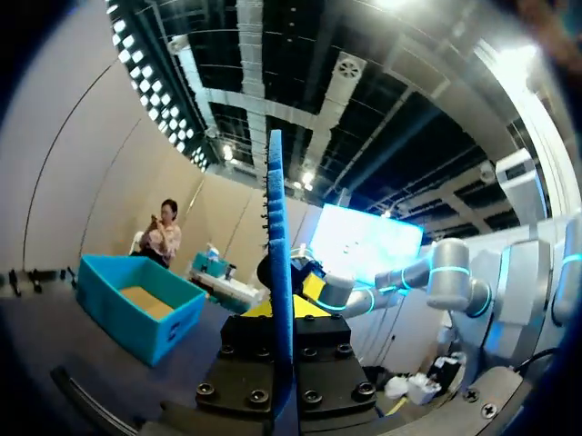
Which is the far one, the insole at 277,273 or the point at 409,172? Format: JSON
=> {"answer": "point at 409,172"}
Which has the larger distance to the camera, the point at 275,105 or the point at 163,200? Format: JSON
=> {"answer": "point at 275,105"}
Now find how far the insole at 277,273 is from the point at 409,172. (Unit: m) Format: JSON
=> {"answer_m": 5.77}
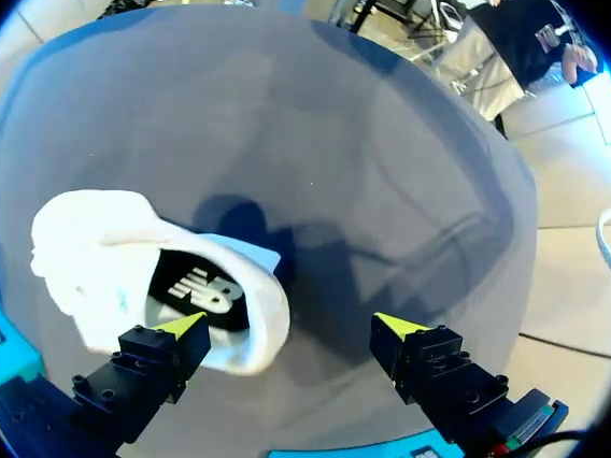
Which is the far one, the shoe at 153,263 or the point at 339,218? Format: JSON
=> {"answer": "point at 339,218"}
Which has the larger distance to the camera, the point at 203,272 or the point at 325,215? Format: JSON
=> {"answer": "point at 325,215"}
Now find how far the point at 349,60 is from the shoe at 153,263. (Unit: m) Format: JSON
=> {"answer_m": 0.33}
